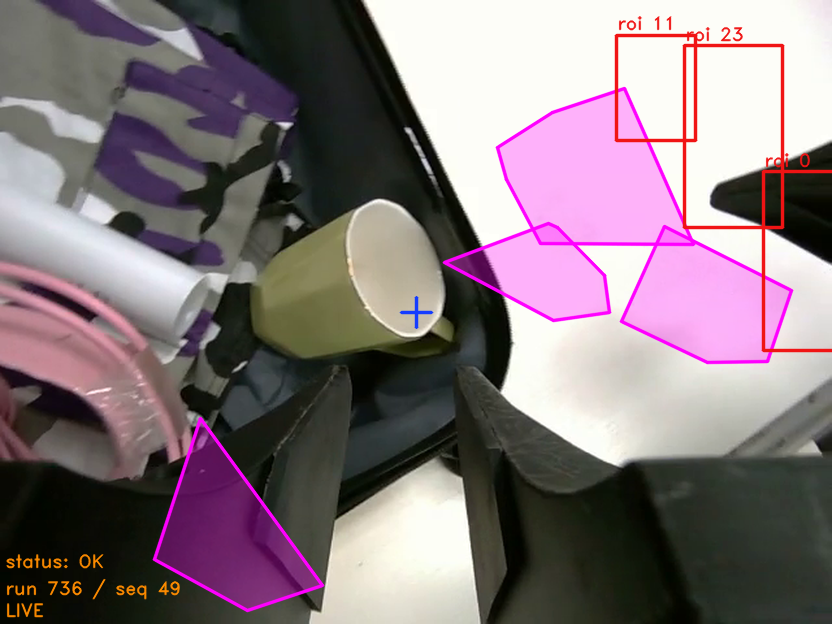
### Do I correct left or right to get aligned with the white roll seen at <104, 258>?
left

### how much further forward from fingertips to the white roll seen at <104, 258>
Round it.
~12 cm

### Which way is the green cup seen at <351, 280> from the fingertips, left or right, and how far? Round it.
left by 3 cm

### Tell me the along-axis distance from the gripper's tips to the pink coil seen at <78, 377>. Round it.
~3 cm

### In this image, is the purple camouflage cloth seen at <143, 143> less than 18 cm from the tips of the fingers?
no

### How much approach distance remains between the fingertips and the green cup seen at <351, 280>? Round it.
~10 cm

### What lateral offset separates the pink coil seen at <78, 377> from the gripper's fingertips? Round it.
left by 14 cm

